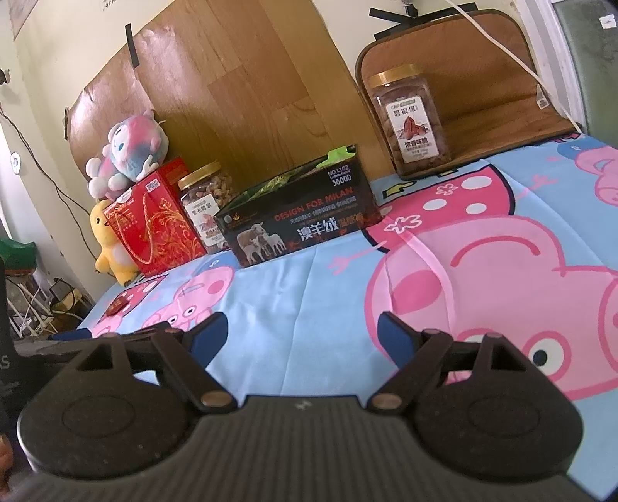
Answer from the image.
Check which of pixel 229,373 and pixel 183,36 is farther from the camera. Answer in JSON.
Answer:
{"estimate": "pixel 183,36"}
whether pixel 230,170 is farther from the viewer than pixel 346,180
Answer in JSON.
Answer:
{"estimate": true}
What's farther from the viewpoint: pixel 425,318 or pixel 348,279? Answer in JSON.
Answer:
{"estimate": "pixel 348,279"}
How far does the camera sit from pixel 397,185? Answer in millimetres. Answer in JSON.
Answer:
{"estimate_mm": 415}
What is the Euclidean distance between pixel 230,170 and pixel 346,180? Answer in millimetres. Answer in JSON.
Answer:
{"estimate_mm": 362}
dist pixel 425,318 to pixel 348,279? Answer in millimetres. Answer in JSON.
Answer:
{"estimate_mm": 90}
